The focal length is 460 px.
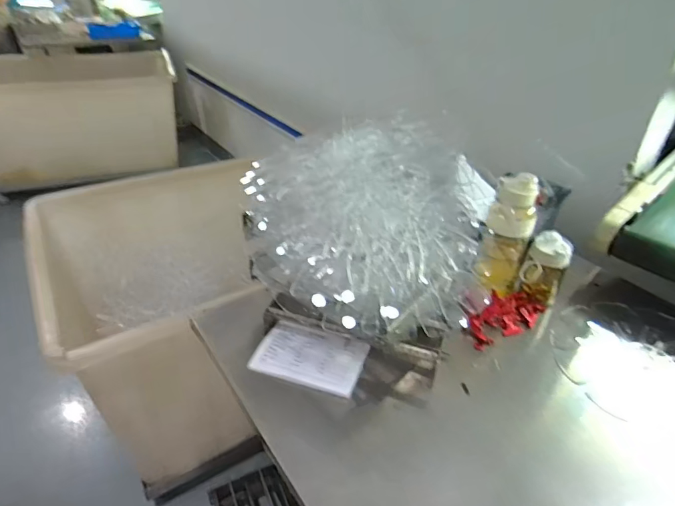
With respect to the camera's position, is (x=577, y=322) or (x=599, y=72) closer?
(x=577, y=322)

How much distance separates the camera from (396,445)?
33.30 inches

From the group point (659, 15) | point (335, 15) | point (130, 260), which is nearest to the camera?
point (659, 15)

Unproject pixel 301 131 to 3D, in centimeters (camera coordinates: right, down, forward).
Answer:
(-19.1, -63.9, 240.5)

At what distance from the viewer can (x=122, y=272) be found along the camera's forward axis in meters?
1.288

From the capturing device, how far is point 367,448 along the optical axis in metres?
0.865

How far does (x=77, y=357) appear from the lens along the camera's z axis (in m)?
0.883

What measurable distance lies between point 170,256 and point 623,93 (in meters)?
1.275

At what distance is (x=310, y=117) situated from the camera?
2.321 metres

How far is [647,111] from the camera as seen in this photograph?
3.321ft

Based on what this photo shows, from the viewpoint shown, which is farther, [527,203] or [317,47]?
[317,47]

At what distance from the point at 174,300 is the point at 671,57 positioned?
139.5cm

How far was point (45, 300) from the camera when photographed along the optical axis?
1.025 metres

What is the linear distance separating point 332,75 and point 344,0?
0.323 m

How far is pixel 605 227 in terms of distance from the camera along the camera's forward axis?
927 millimetres

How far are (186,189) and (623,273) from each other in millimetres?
1316

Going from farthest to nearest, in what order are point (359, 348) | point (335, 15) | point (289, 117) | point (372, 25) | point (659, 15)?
point (289, 117) → point (335, 15) → point (372, 25) → point (659, 15) → point (359, 348)

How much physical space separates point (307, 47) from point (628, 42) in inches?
60.41

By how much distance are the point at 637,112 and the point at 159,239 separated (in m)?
1.432

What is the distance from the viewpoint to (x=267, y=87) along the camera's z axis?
2.593 metres

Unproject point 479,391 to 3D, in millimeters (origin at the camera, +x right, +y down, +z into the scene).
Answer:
(234, 228, 757)

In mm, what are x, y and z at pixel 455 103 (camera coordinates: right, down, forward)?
(409, -518, 1592)

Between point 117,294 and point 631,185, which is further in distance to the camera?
point 117,294
